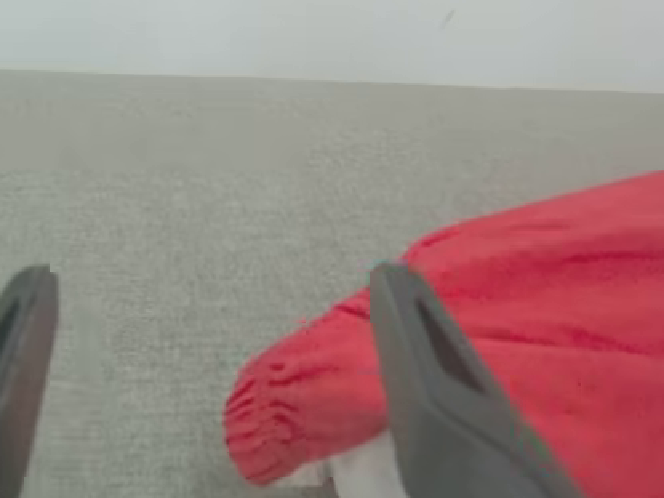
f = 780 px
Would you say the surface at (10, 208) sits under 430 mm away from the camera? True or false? True.
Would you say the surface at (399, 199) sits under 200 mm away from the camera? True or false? False.
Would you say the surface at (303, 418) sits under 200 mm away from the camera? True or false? True.
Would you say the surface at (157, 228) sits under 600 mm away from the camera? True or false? True.
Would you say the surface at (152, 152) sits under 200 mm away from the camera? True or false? False.
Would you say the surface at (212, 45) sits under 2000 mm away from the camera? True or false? True.
